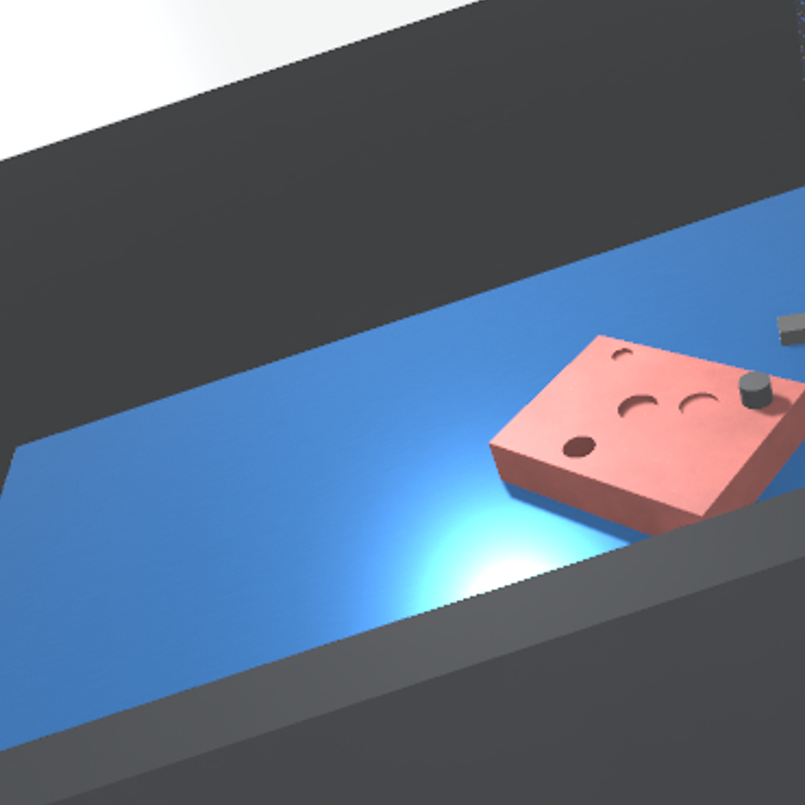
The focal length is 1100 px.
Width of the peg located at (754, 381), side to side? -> 2.4 centimeters
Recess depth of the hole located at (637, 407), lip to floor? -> 0.7 centimeters
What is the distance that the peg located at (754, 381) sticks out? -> 1.8 centimeters
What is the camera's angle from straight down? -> 56°
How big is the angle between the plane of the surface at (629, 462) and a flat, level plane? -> 0°
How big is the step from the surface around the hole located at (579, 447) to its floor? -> 1.9 centimeters
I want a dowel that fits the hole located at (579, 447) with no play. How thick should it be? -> 2.7 centimeters
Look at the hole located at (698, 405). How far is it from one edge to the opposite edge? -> 3.1 centimeters
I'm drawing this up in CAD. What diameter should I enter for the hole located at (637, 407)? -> 3.3 centimeters
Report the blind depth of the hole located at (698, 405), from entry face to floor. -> 0.4 centimeters
